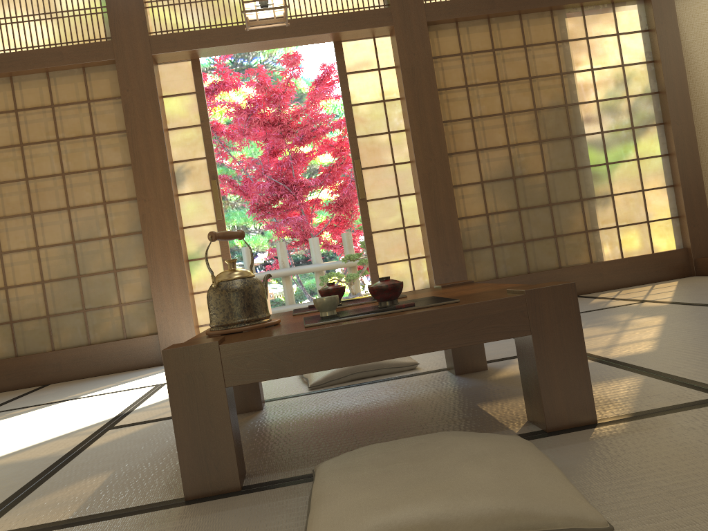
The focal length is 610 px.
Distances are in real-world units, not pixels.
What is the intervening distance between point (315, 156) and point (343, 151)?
895 mm

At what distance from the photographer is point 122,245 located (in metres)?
4.47

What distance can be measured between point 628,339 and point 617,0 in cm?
342

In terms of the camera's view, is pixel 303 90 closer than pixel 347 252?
No

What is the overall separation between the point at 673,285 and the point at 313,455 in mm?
3579

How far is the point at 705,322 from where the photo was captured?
2.65m

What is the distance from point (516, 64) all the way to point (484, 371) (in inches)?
126

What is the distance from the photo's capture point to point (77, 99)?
14.6 ft

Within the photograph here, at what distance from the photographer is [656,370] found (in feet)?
6.36

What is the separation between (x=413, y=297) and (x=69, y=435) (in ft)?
4.78

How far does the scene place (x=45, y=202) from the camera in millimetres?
4423

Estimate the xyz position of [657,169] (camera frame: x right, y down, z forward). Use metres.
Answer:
(2.40, -0.76, 4.85)

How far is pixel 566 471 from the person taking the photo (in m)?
1.22

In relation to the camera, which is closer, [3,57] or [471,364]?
[471,364]

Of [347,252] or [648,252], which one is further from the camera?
[347,252]

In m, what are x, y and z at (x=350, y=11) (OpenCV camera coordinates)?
(-0.03, -1.93, 4.66)

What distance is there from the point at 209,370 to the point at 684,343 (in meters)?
1.78

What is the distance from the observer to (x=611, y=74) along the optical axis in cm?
483

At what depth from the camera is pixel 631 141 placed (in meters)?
4.84

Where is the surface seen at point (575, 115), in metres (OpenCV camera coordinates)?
(1.73, -1.17, 4.80)

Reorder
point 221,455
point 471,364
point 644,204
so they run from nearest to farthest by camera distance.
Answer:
point 221,455, point 471,364, point 644,204

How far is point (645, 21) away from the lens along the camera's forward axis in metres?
4.87

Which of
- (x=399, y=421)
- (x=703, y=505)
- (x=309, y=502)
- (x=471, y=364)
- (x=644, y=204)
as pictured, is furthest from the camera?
(x=644, y=204)
